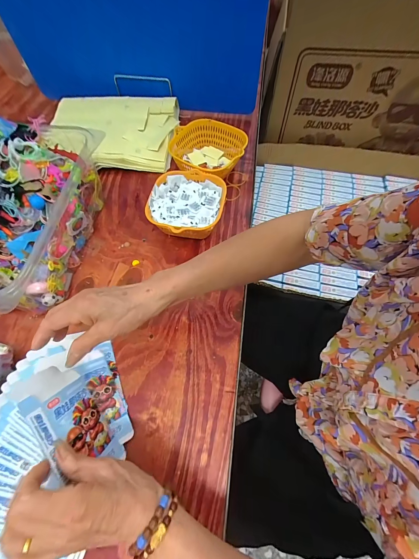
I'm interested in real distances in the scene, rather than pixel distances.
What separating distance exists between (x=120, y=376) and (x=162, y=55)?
0.607m

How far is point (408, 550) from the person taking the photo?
168 millimetres

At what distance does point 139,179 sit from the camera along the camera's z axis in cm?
56.2

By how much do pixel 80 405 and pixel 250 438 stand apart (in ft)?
1.047

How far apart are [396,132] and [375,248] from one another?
0.709 metres

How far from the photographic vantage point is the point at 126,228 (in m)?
0.501

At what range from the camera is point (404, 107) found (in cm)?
66.4

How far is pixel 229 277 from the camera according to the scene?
1.020 ft

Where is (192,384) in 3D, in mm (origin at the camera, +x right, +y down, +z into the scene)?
(-25, 156, 368)

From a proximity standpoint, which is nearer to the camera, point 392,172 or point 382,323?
point 382,323

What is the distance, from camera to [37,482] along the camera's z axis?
0.222 metres

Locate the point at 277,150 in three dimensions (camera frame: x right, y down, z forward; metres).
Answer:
(0.209, -0.394, 0.757)

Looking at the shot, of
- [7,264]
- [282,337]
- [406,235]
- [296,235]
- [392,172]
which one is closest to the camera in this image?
[406,235]

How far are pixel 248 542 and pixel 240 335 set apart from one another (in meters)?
0.313

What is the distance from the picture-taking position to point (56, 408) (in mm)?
275

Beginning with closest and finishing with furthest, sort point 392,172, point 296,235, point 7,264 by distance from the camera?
point 296,235 → point 7,264 → point 392,172

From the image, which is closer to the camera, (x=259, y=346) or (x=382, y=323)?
(x=382, y=323)

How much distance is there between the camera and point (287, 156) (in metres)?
0.773

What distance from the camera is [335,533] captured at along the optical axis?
364 millimetres

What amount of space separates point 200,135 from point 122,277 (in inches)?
14.70

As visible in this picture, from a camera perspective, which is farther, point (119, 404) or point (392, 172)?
point (392, 172)

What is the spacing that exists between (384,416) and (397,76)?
31.17 inches

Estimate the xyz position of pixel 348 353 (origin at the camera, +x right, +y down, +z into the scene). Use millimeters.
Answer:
(163, 87, 289)
